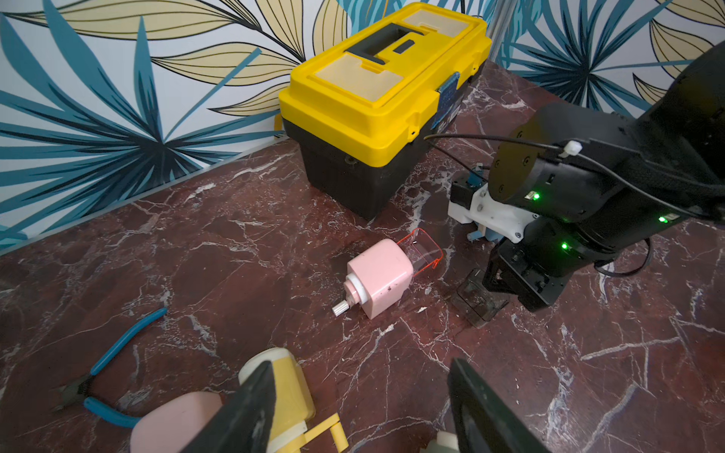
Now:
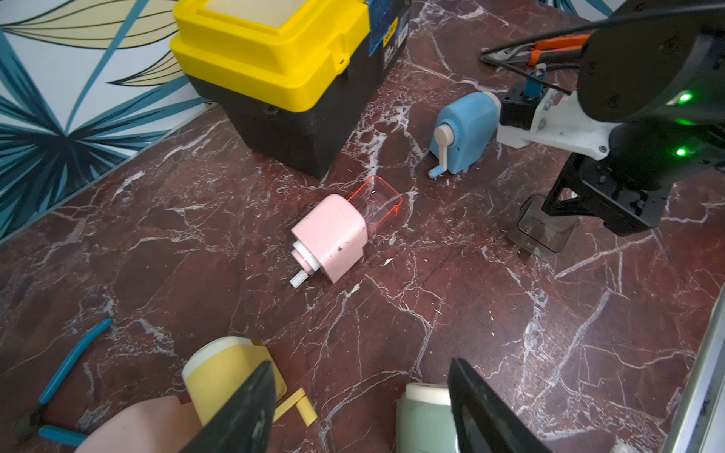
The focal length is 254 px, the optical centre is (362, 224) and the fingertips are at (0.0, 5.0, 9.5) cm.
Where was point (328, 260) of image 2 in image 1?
[378, 297]
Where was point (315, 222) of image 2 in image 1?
[370, 260]
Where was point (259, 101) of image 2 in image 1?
[344, 152]
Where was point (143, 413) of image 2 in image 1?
[200, 405]
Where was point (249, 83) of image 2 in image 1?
[340, 137]
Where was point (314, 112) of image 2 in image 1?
[385, 168]
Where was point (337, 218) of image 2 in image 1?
[390, 260]
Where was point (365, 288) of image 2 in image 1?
[398, 330]
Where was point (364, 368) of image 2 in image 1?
[390, 409]
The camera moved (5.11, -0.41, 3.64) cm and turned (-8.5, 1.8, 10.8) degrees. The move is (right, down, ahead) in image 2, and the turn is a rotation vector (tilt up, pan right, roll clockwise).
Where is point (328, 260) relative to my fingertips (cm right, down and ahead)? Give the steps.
Same point in image 1: (378, 297)
Lens distortion: small
Without the rotation = (378, 297) rotated by (8.5, -1.8, -10.8) degrees = (379, 254)
Parallax in x = 379 − 328 = 51 px
Pixels from centre = 379 − 362 = 17 px
Depth = (focal length × move right − pixels from centre × move ahead) ÷ parallax = (254 × 5.11 − 17 × 3.64) ÷ 51 = (1297.94 − 61.88) ÷ 51 = 1236.06 ÷ 51 = 24.2 cm
Right of the camera ≈ -3.2 cm
Down from the camera ≈ 3.2 cm
From the fingertips = (right, down, depth) − fingertips = (-3.2, 3.2, 24.2) − (0.0, 5.0, 9.5) = (-3.2, -1.8, 14.7) cm
Between the fingers? no
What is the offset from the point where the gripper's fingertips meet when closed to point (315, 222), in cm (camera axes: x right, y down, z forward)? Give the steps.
Same point in image 1: (370, 260)
Lens distortion: small
Without the rotation = (370, 260) rotated by (8.5, -1.8, -10.8) degrees = (365, 221)
Parallax in x = 365 − 315 = 50 px
Pixels from centre = 365 − 362 = 3 px
Depth = (focal length × move right − pixels from centre × move ahead) ÷ parallax = (254 × 5.11 − 3 × 3.64) ÷ 50 = (1297.94 − 10.92) ÷ 50 = 1287.02 ÷ 50 = 25.7 cm
Right of the camera = (x − centre x) × depth ÷ focal length = (315 − 362) × 25.7 ÷ 254 = -4.8 cm
Down from the camera = (y − centre y) × depth ÷ focal length = (222 − 224) × 25.7 ÷ 254 = -0.2 cm
From the fingertips = (right, down, depth) − fingertips = (-4.8, -0.2, 25.7) − (0.0, 5.0, 9.5) = (-4.8, -5.2, 16.2) cm
Between the fingers? no
